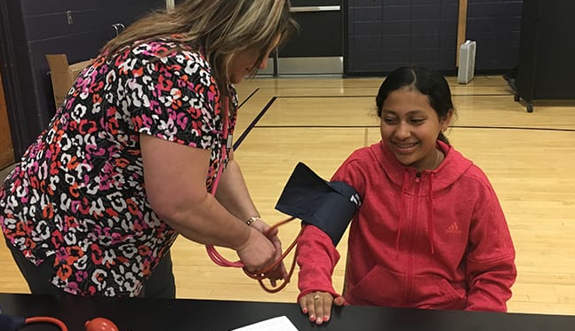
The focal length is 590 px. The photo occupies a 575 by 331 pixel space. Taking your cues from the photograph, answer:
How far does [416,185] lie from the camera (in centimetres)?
148

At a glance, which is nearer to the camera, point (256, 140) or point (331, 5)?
point (256, 140)

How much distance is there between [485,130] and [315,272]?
437 centimetres

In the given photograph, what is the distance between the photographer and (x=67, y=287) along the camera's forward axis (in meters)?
1.30

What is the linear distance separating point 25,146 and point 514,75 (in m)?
5.54

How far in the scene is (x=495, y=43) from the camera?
7981mm

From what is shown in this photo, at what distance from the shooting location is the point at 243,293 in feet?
8.76

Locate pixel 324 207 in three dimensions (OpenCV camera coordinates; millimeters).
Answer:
(94, 105, 1485)

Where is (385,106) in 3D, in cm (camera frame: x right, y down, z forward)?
(25, -15, 152)

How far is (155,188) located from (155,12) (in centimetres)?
43

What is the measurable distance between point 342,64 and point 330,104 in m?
1.98

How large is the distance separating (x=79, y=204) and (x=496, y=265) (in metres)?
0.97

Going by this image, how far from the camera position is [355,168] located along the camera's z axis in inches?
61.4

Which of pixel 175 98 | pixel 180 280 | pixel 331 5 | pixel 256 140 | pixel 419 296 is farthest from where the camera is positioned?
pixel 331 5

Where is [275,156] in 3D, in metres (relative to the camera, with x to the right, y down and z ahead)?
(-0.09, -0.07, 4.68)

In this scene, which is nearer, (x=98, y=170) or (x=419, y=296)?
(x=98, y=170)

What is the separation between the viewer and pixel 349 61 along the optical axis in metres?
8.46

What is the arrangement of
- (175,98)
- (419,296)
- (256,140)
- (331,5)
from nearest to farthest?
(175,98) → (419,296) → (256,140) → (331,5)

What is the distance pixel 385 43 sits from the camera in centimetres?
823

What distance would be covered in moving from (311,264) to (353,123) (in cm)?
449

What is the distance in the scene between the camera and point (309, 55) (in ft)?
28.1

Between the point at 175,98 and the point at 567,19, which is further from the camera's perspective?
the point at 567,19

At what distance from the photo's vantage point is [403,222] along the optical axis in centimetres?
148
